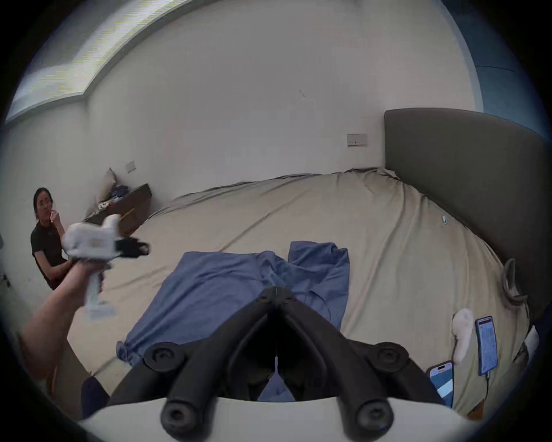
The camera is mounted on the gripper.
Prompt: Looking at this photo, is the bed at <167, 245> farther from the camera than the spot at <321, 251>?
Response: Yes.

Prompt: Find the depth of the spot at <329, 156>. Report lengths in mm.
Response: 1171 mm.

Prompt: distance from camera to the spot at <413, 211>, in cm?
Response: 57.2 cm.

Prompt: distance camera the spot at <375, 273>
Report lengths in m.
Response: 0.376 m.

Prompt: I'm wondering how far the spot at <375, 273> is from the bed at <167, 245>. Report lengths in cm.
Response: 86.5 cm.

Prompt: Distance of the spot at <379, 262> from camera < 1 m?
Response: Yes.

